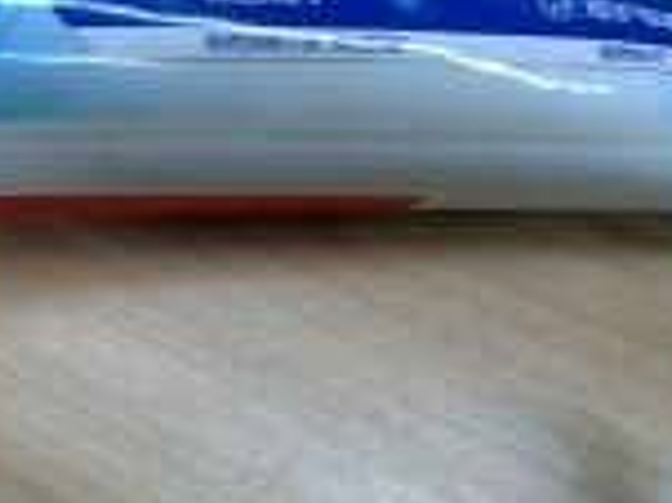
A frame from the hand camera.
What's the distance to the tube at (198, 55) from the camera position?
I'd say 11.5 centimetres.
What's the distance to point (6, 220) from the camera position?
I'd say 13.5 centimetres.
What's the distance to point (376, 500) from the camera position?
I'd say 11.9 centimetres.
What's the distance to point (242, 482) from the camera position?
I'd say 11.9 centimetres.
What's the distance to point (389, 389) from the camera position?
I'd say 12.6 centimetres.
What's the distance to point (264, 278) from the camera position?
I'd say 13.3 centimetres.
